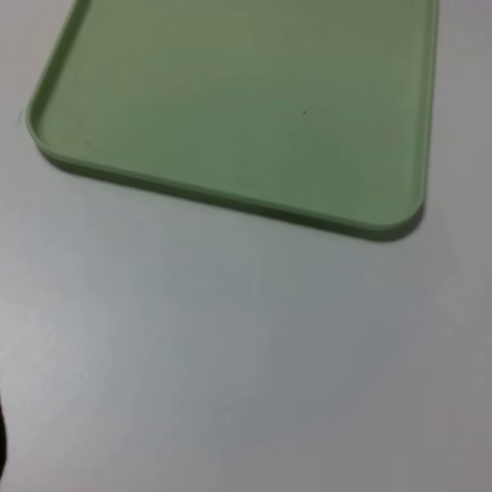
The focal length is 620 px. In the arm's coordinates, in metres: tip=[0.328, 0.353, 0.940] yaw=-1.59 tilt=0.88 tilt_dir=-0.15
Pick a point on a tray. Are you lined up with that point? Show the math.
Tray: pixel (252, 92)
Where the gripper would land if it went straight down: below the image
Offset right in the image ≈ 0.047 m
Offset up in the image ≈ 0.279 m
Image right, in the arm's axes = (cos(yaw), sin(yaw)) = (cos(-1.59), sin(-1.59)) = (-0.019, -1.000)
Image up, in the arm's axes = (-sin(yaw), cos(yaw)) = (1.000, -0.019)
Move = offset right × image right + offset up × image up = 0.047 × (-0.019, -1.000) + 0.279 × (1.000, -0.019) = (0.278, -0.052) m
New position = tip + move = (0.328, 0.353) + (0.278, -0.052) = (0.606, 0.301) m
Distance to move = √(0.278² + (-0.052)²) = 0.283 m
Lined up (within 0.02 m)? 0.283 ≥ 0.02, so no
